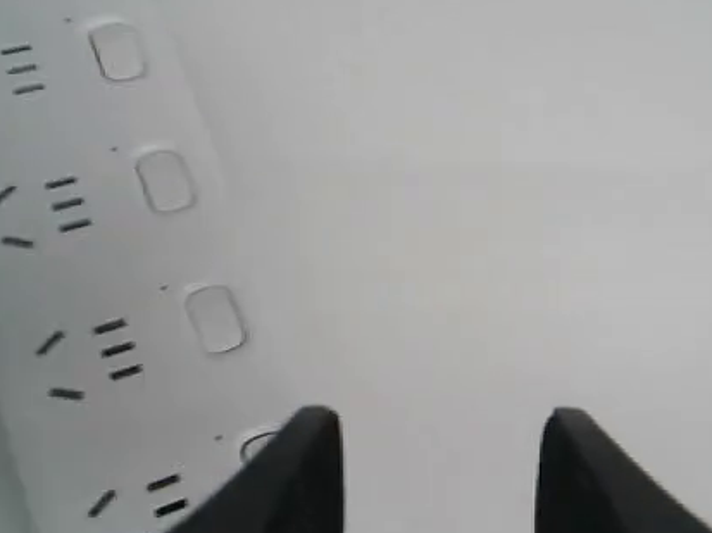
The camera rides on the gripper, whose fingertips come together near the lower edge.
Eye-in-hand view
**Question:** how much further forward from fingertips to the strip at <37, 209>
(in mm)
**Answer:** 119 millimetres

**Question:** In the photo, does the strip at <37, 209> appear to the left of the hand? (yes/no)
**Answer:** Yes

